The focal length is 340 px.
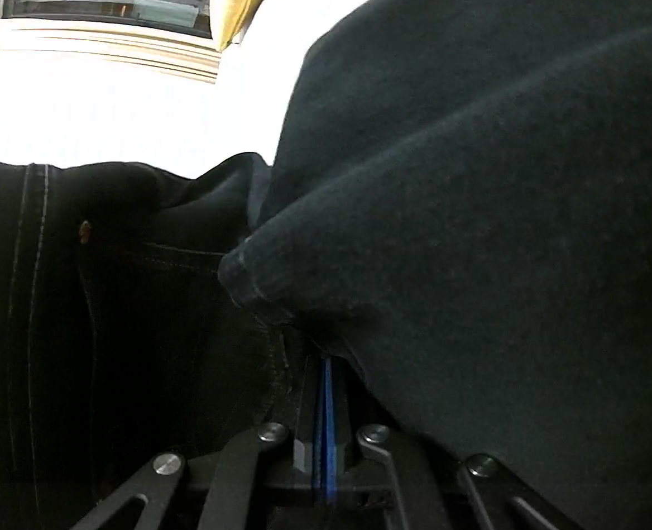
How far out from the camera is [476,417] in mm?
73

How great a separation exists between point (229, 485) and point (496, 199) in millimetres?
83

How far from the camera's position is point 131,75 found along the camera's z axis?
1660 millimetres

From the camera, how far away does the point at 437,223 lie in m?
0.074

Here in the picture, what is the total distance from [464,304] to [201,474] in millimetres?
74

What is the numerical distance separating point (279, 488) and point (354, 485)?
1.7 cm

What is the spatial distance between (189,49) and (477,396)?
7.772 ft

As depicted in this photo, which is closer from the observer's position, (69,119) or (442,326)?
(442,326)

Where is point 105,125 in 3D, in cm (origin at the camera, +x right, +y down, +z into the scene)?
(-116.7, -75.0, 143.1)

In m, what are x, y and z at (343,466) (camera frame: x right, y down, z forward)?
(0.004, 0.046, 0.069)

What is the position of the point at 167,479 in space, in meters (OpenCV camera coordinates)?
(-0.035, 0.047, 0.059)

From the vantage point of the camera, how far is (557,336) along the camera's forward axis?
0.196 feet

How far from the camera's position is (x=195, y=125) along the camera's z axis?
5.722 ft

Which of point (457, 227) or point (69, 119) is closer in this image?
point (457, 227)

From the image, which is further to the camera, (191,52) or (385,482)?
(191,52)

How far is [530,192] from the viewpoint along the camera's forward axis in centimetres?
6.2

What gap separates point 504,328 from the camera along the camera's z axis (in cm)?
6.8

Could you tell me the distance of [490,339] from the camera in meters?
0.070

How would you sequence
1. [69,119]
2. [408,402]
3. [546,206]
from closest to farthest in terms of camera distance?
[546,206] → [408,402] → [69,119]

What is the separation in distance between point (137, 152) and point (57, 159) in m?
0.435

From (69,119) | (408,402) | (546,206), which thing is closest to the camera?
(546,206)

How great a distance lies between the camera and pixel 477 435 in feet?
0.239

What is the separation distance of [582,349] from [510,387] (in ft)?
0.064
